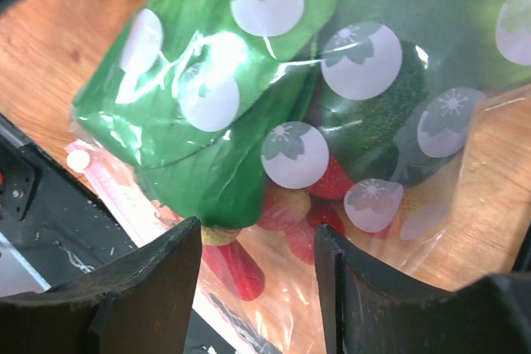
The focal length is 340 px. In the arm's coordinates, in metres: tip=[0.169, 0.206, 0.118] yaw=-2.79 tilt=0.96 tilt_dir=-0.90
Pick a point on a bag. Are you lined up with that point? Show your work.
Bag: pixel (272, 113)
Where the gripper would land, going straight down: (256, 225)
Gap right in the picture ≈ 0.017 m
Gap up in the picture ≈ 0.044 m
Picture right, in the arm's axes = (cos(yaw), sin(yaw)) = (cos(-2.79), sin(-2.79)) = (-0.939, -0.344)
Picture up, in the arm's axes = (-sin(yaw), cos(yaw)) = (0.344, -0.939)
Move = gap right * picture right + gap up * picture up = 0.017 * (-0.939, -0.344) + 0.044 * (0.344, -0.939) = (-0.001, -0.047) m
New position = tip + move = (0.169, 0.206) + (-0.001, -0.047) = (0.168, 0.159) m
Length of the move = sqrt((-0.001)^2 + (-0.047)^2) = 0.047 m
Lined up (within 0.02 m)? 0.047 >= 0.02, so no
